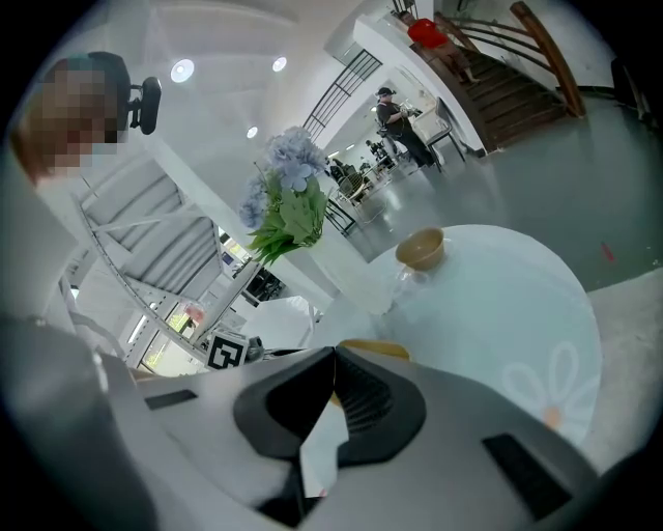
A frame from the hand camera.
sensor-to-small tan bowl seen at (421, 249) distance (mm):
345
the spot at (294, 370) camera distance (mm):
67
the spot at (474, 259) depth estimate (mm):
234
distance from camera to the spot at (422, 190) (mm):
1834
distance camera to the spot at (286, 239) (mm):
228
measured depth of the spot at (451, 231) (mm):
325
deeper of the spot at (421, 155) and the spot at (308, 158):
spot at (421, 155)
